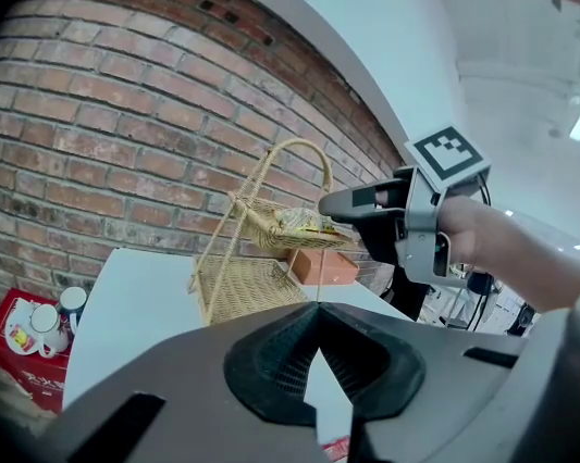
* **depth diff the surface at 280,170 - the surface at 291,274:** -0.08 meters
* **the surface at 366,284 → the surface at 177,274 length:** 1.25 meters
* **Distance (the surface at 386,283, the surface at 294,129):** 1.76 meters
